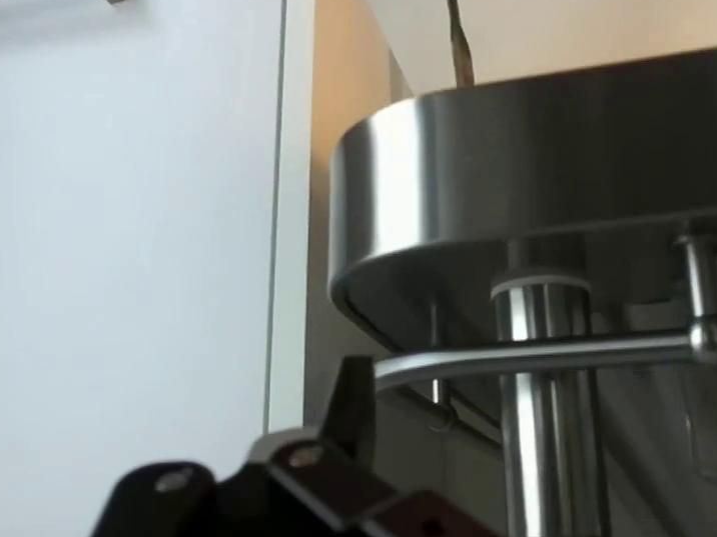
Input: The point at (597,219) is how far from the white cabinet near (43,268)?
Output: 35.3 cm
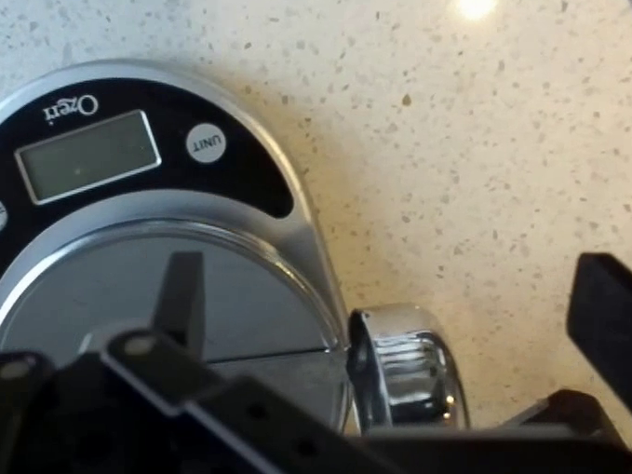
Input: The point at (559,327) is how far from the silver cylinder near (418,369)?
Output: 13.7 cm
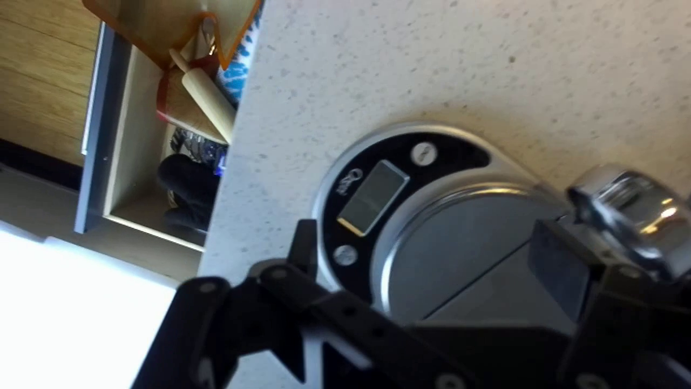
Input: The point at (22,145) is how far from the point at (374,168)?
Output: 145.4 cm
